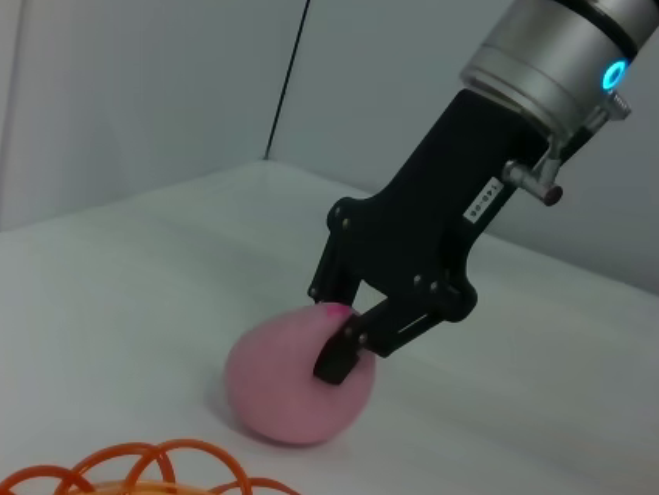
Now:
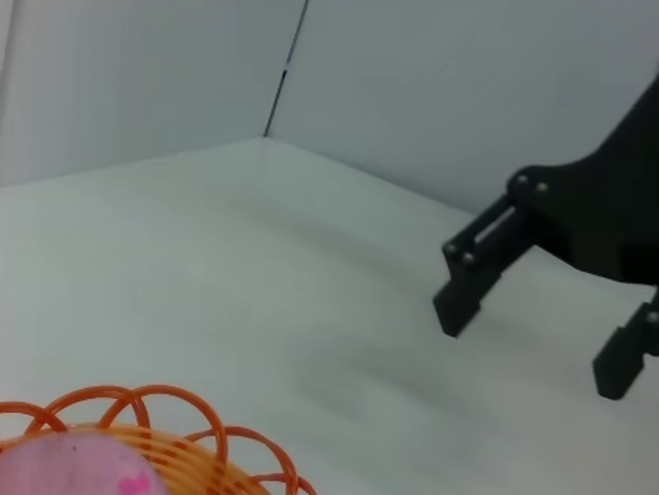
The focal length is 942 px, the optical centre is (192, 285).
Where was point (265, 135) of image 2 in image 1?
[265, 158]
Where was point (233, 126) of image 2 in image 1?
[232, 151]
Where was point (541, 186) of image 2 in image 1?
moved
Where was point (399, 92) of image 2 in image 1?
[396, 111]
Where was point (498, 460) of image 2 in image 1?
[516, 490]
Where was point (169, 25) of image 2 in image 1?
[168, 58]
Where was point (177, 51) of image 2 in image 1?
[176, 83]
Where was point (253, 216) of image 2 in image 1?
[258, 244]
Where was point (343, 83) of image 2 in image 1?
[340, 104]
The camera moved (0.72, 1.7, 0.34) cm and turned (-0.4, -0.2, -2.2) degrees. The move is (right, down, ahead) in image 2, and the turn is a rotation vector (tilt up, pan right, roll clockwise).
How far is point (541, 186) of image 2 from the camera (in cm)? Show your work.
In image 1: it moved, so can't triangulate
Depth by eye ≈ 36.5 cm
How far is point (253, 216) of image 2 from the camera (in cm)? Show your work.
In image 1: (258, 244)
Lens distortion: small
Without the rotation = (258, 244) rotated by (0.4, 0.2, 2.2) degrees = (263, 240)
Parallax in y = 240 − 216 = 24 px
Pixels from centre = 240 − 285 = -45 px
Depth = (focal length × move down − pixels from centre × move ahead) / parallax = (942 × 1.7 − (-45) × 0.34) / 24 = (1601.4 − (-15.3)) / 24 = 1616.7 / 24 = 67.4 cm
